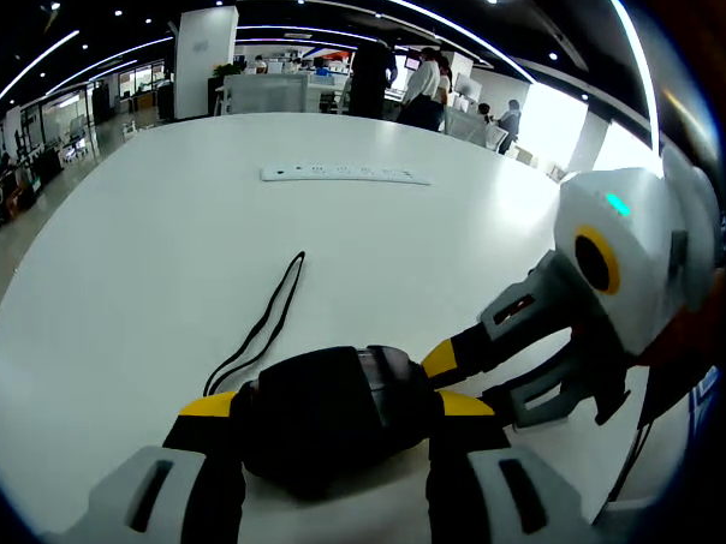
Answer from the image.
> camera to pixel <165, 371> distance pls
123 millimeters
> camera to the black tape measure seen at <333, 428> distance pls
66 millimeters
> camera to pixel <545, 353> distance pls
193 millimeters
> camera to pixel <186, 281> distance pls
179 millimeters
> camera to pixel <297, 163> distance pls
370 millimeters
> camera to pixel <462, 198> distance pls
388 millimeters
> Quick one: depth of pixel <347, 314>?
190 millimeters
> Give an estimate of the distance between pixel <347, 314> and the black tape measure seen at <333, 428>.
126 millimeters
